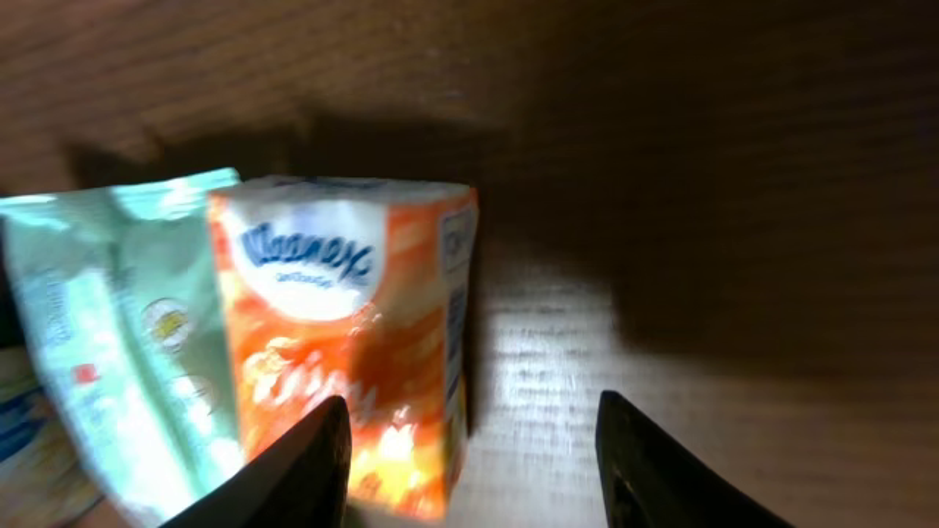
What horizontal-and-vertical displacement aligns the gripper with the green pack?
You'd go 9.0 cm left and 2.5 cm up.
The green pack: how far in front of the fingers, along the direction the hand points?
I'd say 3.6 cm.
